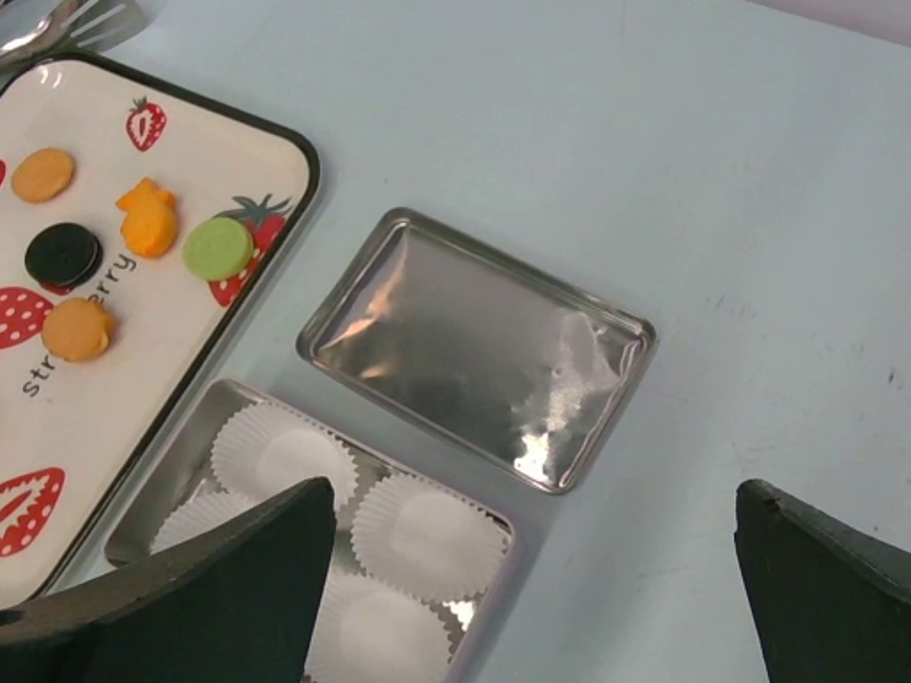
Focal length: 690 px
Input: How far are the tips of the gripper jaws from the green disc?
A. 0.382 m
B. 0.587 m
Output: A. 0.382 m
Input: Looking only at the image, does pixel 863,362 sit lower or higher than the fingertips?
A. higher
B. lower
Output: A. higher
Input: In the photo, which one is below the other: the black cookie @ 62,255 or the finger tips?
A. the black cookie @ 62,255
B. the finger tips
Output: B. the finger tips
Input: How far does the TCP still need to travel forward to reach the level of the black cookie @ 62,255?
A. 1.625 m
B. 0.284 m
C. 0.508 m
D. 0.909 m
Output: B. 0.284 m
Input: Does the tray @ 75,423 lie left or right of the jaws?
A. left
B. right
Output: A. left
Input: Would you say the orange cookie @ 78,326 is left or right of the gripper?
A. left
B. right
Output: A. left
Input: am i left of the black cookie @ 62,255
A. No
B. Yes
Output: A. No
